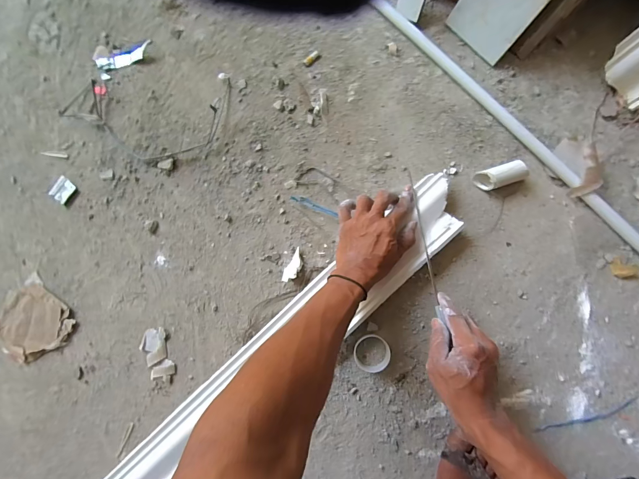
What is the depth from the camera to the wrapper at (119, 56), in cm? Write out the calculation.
Opposite edges: (92, 59), (146, 52)
True size parallel to the image plane ≈ 9.6 cm
Apparent size = √((146 − 92)² + (59 − 52)²) = 54 px
Focal length ≈ 320 px
Distance = focal length × true size ÷ apparent size = 320 × 9.6 ÷ 54 = 56.9 cm
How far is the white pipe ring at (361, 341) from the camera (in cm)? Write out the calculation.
Opposite edges: (372, 333), (372, 374)
True size parallel to the image plane ≈ 6.4 cm
Apparent size = 374 − 333 = 41 px
Distance = focal length × true size ÷ apparent size = 320 × 6.4 ÷ 41 = 50.0 cm
